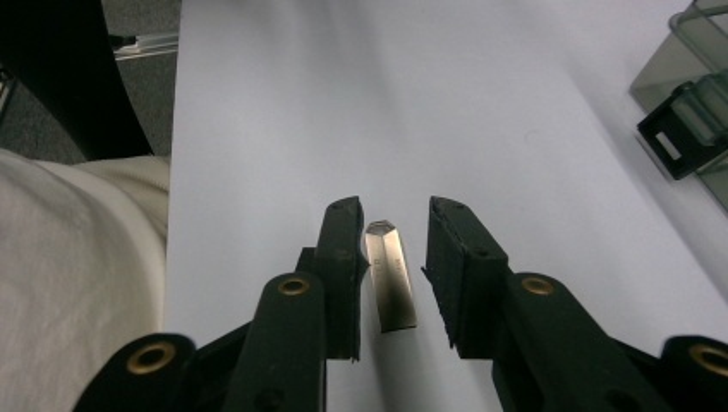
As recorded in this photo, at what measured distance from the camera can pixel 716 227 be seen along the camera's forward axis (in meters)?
0.135

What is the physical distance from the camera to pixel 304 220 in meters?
0.143

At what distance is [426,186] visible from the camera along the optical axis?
0.148 m

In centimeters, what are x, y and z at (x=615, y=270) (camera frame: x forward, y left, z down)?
(12.9, -8.8, 2.3)

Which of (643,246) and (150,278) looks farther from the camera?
(150,278)

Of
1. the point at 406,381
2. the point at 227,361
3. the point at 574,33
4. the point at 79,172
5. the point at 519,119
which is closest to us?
the point at 227,361

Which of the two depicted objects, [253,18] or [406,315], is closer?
[406,315]

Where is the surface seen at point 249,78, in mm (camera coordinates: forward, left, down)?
(181, 55, -62)

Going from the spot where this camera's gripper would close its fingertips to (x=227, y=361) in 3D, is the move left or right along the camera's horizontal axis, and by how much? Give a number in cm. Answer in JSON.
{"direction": "left", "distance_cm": 3.1}

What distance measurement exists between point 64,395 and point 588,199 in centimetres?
19.9

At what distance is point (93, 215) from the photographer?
0.590 ft

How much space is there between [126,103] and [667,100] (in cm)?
38.2

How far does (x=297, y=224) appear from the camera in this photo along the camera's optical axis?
14.2 centimetres

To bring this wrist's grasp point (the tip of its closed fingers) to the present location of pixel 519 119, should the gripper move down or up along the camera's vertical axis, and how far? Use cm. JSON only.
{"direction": "up", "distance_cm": 4.4}

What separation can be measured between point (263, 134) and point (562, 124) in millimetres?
130

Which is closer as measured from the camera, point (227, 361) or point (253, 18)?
point (227, 361)

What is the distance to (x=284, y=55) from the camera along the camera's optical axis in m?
0.188

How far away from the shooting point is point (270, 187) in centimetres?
15.1

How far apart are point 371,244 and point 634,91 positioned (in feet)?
0.447

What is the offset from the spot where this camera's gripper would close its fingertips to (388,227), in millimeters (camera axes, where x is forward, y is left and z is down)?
(26, -1, 2)

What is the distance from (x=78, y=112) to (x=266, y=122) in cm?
24.5

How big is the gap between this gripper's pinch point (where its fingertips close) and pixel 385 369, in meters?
0.045

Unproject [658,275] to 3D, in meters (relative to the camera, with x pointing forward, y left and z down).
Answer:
(0.127, -0.101, 0.024)

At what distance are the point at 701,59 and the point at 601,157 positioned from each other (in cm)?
4.3

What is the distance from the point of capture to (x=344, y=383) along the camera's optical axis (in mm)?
115

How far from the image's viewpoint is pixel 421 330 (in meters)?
0.122

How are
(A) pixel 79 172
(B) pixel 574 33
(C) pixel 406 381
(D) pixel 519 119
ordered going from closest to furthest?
(C) pixel 406 381 → (D) pixel 519 119 → (B) pixel 574 33 → (A) pixel 79 172
